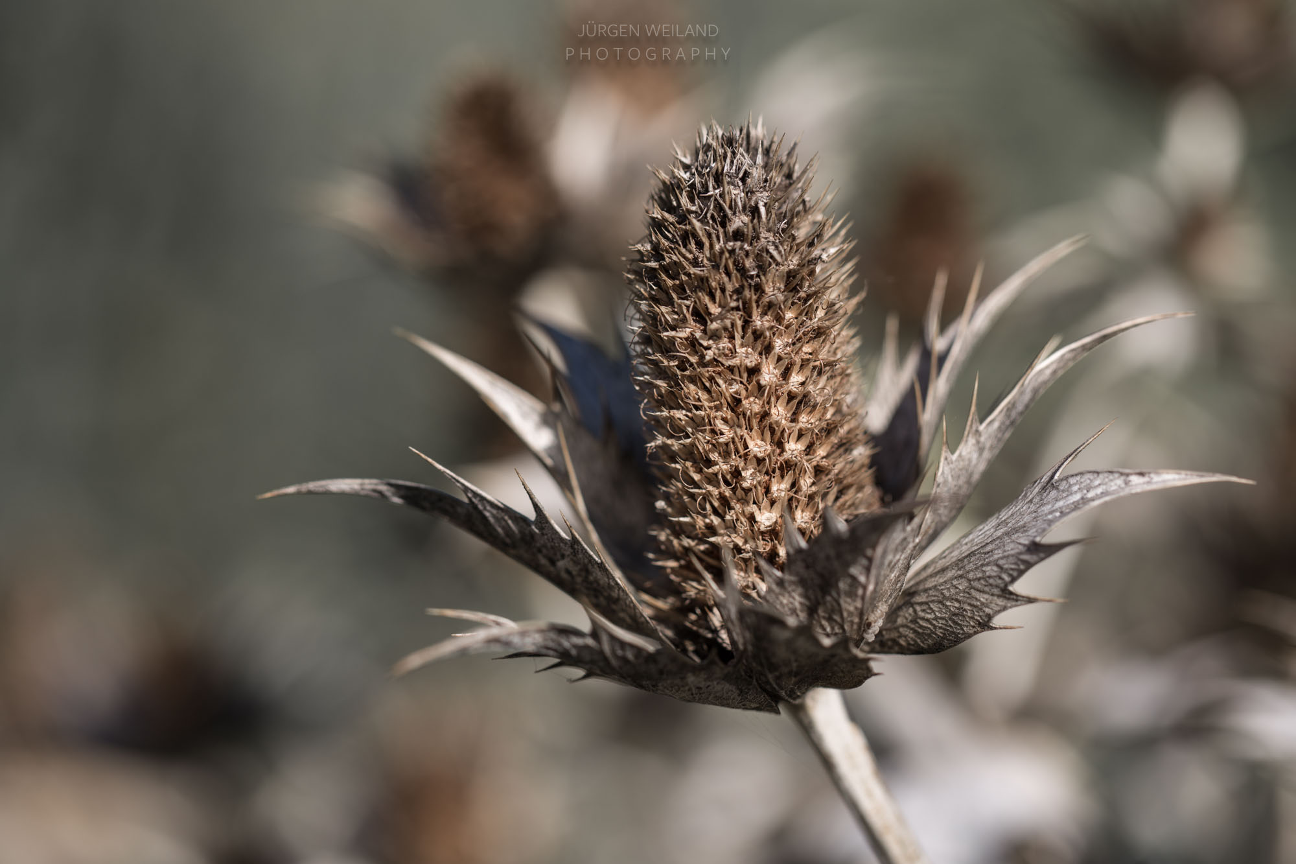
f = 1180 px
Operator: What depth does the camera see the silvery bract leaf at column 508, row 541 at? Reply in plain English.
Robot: The z-distance from the camera to the silvery bract leaf at column 508, row 541 is 0.101 m.
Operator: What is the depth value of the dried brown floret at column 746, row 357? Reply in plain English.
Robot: Measured from the camera, the dried brown floret at column 746, row 357 is 0.103 m away.
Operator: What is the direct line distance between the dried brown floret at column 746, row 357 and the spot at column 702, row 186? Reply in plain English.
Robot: The actual distance between the dried brown floret at column 746, row 357 and the spot at column 702, row 186 is close to 0.015 m.
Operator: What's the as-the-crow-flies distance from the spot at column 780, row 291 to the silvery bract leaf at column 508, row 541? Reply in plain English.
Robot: The spot at column 780, row 291 and the silvery bract leaf at column 508, row 541 are 0.032 m apart.
